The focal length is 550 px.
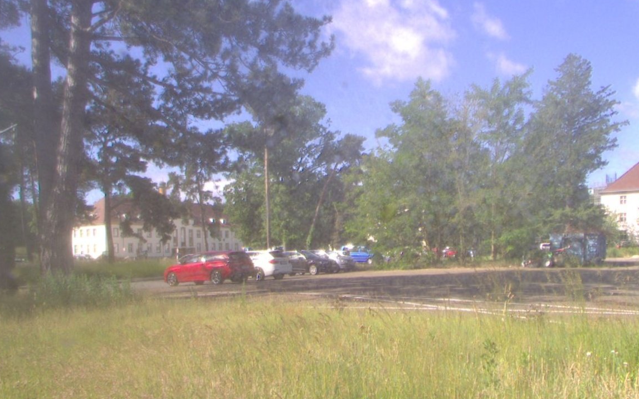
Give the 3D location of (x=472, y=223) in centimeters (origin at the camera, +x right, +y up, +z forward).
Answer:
(871, -135, 3085)

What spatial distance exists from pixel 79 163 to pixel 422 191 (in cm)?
1937

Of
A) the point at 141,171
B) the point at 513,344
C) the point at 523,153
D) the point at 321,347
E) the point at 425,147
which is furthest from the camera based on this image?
the point at 141,171

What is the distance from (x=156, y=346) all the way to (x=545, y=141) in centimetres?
2577

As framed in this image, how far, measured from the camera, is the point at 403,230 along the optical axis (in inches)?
1266

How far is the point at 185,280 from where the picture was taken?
80.4ft

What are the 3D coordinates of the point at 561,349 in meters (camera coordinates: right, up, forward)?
(2.20, -1.30, 4.78)

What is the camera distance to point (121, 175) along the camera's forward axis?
4152 cm

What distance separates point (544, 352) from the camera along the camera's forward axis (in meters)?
4.63

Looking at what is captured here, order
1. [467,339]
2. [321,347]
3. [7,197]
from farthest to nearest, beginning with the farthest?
[7,197] > [321,347] > [467,339]

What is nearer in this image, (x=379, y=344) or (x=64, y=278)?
(x=379, y=344)

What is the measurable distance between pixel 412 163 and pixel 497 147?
15.5 ft

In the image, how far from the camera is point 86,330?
7.78m

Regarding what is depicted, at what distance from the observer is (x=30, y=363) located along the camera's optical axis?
19.9 ft

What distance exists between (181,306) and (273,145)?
33.5 feet

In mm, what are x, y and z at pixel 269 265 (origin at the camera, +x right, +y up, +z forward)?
(-2322, -3006, 25640)

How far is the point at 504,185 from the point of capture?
27.7 meters

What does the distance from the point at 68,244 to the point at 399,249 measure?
18.7 metres

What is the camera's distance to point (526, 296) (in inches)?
511

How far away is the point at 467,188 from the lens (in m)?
29.1

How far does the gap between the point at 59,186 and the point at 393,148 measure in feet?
79.4

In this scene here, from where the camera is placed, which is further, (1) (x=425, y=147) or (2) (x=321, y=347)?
(1) (x=425, y=147)

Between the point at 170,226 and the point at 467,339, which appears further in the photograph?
the point at 170,226
